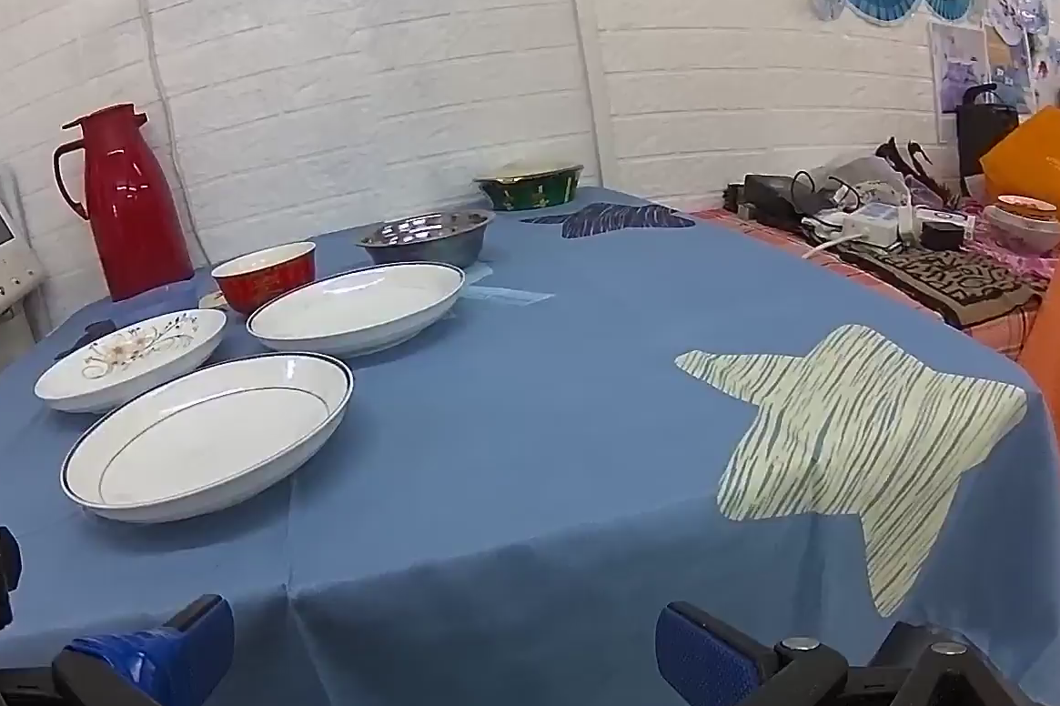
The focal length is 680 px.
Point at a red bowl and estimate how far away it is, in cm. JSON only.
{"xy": [257, 277], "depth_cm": 59.1}
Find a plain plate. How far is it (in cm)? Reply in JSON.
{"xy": [196, 446], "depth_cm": 38.7}
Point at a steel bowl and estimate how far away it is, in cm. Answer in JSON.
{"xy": [394, 248], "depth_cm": 61.4}
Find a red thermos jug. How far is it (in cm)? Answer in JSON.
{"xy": [131, 216], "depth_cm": 86.7}
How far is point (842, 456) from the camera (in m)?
0.28
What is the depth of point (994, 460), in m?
0.29
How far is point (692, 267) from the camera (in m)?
0.56
